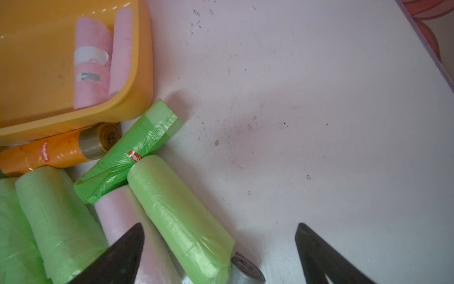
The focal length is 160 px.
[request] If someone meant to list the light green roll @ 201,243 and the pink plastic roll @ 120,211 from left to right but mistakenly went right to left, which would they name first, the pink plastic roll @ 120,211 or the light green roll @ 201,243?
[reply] The light green roll
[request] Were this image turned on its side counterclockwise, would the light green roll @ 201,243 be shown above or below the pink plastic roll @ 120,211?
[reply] Above
